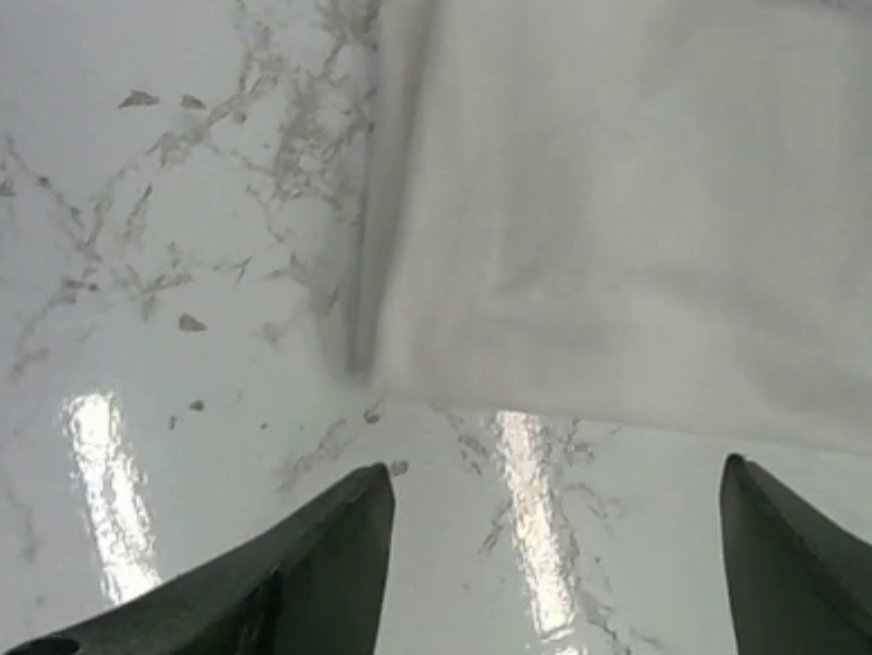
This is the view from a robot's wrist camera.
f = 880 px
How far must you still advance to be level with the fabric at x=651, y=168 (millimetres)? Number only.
248

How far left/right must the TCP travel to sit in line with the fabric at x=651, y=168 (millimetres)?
right: 43

